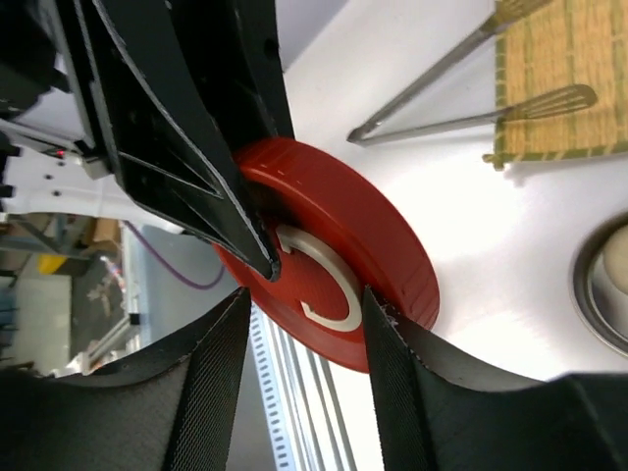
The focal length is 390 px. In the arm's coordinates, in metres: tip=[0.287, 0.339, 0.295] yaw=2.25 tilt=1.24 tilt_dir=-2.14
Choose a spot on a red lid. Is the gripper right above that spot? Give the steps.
Red lid: pixel (328, 215)
Going straight down, the gripper lands at: (324, 293)
Error right in the image ~ 0.030 m
Error up in the image ~ 0.020 m
Image right, in the arm's axes = (cos(yaw), sin(yaw)) = (cos(2.25), sin(2.25)) = (-0.628, 0.778)
Image up, in the arm's axes = (-sin(yaw), cos(yaw)) = (-0.778, -0.628)
Move = error right * image right + error up * image up = 0.030 * (-0.628, 0.778) + 0.020 * (-0.778, -0.628) = (-0.034, 0.011) m
Target = tip + move = (0.287, 0.339) + (-0.034, 0.011) = (0.253, 0.350) m
Length of the move = sqrt((-0.034)**2 + 0.011**2) = 0.036 m
Lined up (within 0.02 m)? 0.036 >= 0.02, so no
